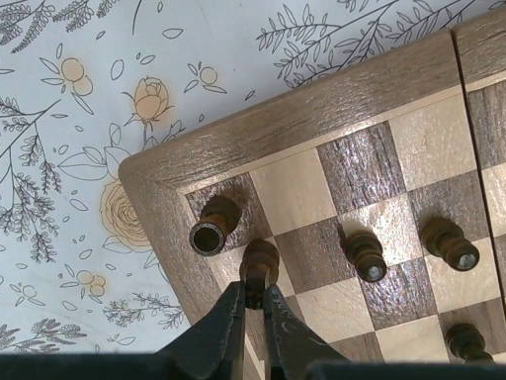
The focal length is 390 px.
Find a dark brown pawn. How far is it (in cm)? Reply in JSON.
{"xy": [445, 239], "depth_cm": 15.1}
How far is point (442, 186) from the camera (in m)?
0.158
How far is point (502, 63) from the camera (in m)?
0.141
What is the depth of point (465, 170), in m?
0.155
